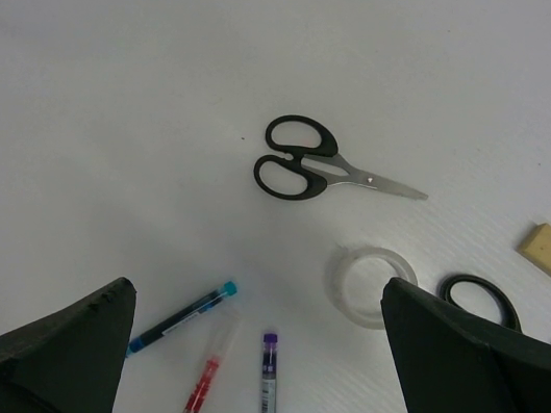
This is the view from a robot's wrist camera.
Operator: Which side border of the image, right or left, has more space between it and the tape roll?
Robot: left
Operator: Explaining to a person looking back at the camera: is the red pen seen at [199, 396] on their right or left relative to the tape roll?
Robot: right
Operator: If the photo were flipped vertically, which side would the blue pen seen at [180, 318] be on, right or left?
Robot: left
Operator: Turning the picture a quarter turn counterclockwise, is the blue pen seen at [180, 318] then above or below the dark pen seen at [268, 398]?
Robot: below
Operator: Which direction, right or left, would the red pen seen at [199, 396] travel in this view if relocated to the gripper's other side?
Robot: right
